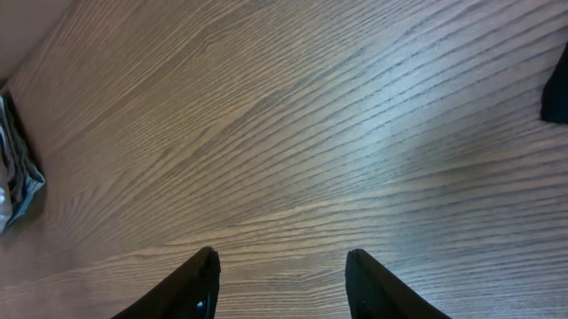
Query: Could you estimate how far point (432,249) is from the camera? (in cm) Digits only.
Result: 25.3
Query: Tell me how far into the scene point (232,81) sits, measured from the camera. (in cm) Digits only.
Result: 31.7
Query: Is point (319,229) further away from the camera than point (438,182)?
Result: yes
